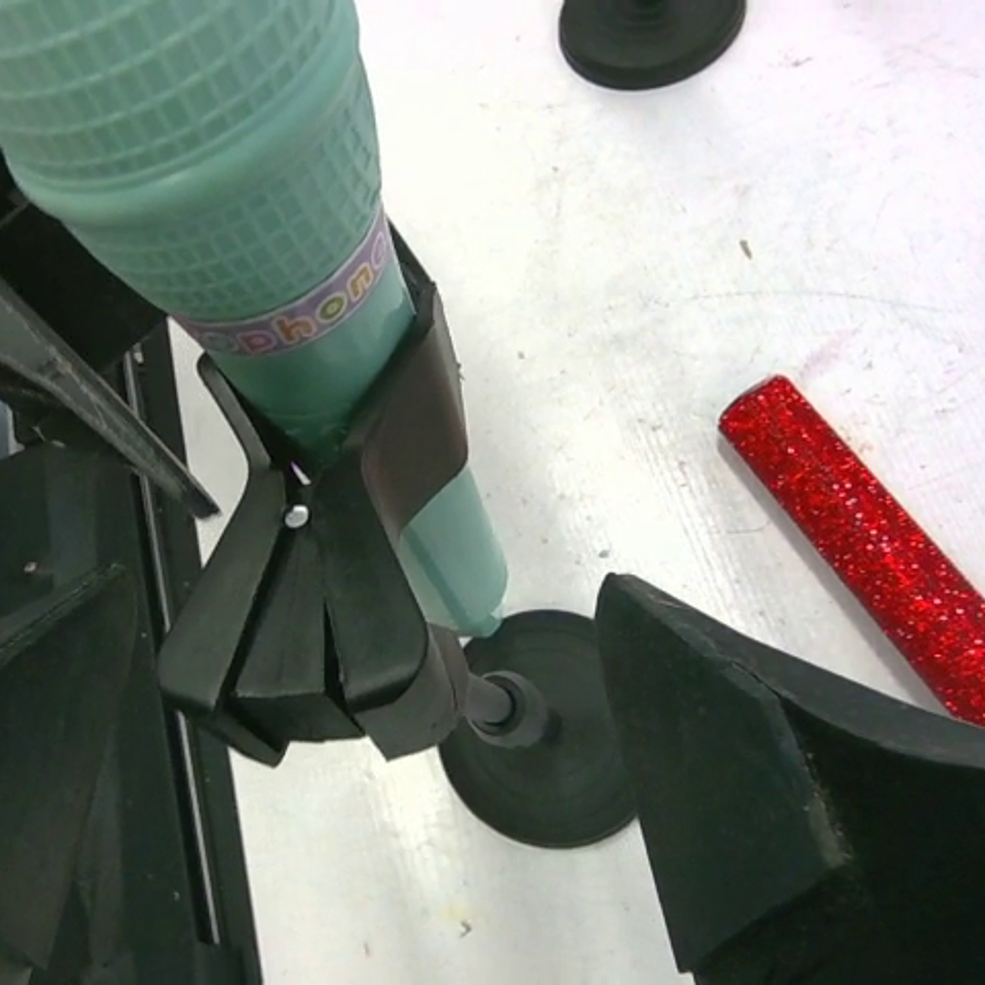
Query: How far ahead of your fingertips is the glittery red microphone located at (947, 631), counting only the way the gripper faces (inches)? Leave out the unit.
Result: 3.2
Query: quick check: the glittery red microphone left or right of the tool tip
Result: right
